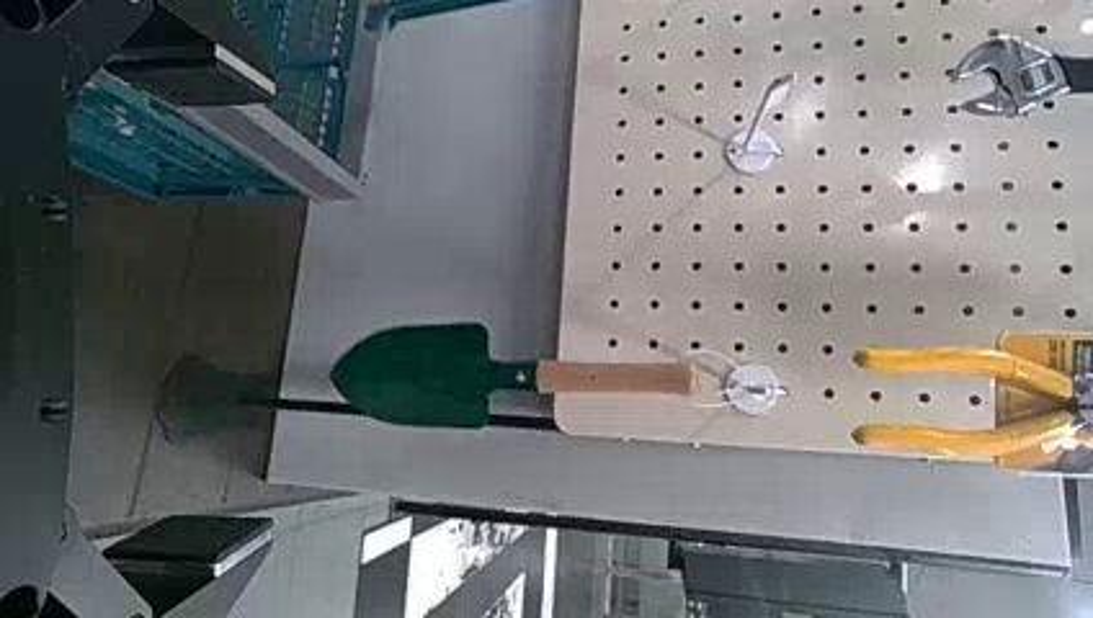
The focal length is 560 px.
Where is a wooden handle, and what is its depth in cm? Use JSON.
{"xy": [560, 377], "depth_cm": 31.5}
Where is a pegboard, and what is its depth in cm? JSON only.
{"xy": [906, 238], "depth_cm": 37.8}
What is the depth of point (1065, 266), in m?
0.358
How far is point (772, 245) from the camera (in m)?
0.394
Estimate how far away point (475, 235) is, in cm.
48.5
